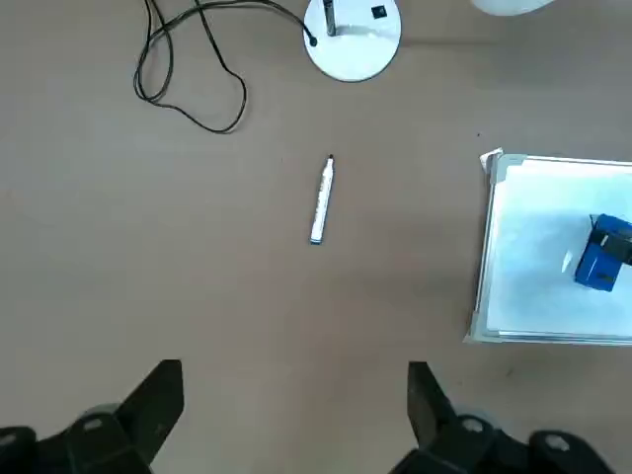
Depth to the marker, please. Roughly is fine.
Roughly 57cm
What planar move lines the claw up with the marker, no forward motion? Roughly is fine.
Right: 2cm, then up: 10cm
